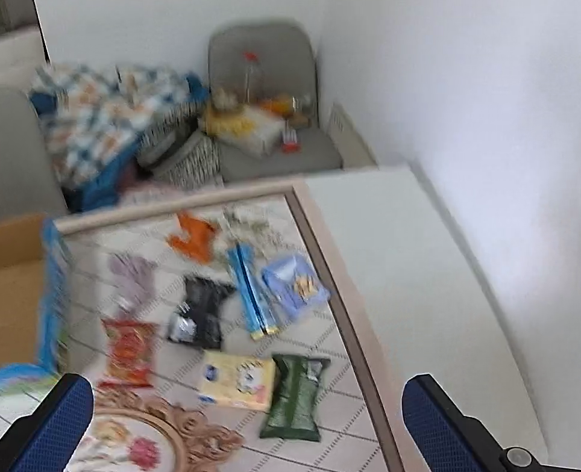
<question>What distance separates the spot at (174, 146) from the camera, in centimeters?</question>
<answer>Roughly 110.2 cm</answer>
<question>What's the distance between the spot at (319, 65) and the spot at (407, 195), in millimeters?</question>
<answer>Roughly 778 mm</answer>
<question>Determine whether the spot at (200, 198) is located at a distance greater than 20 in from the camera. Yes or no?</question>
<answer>Yes</answer>
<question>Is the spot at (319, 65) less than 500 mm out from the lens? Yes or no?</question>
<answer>No</answer>
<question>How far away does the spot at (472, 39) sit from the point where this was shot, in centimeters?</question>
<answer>Roughly 57.4 cm</answer>
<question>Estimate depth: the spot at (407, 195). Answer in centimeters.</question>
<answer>Roughly 75.9 cm</answer>
